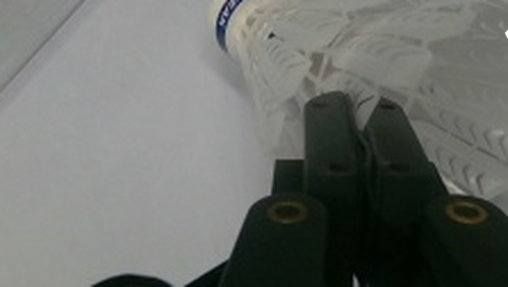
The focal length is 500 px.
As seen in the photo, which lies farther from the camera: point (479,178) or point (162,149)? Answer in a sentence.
Out of point (479,178) and point (162,149), the one further from the camera is point (162,149).
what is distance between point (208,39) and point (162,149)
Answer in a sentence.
Point (162,149) lies at a distance from point (208,39) of about 4.3 cm.
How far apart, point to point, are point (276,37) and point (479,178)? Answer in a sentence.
The segment joining point (276,37) and point (479,178) has a length of 6.0 cm.
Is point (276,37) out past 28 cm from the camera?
nope
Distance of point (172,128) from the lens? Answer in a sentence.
Relative to the camera, point (172,128) sits at a depth of 17.8 cm.
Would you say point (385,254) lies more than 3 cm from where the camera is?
yep
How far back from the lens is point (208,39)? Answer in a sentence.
Looking through the camera, point (208,39) is about 18.5 cm away.
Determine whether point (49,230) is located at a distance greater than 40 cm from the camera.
nope
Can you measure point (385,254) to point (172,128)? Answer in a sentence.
Point (385,254) and point (172,128) sit about 11.4 cm from each other.
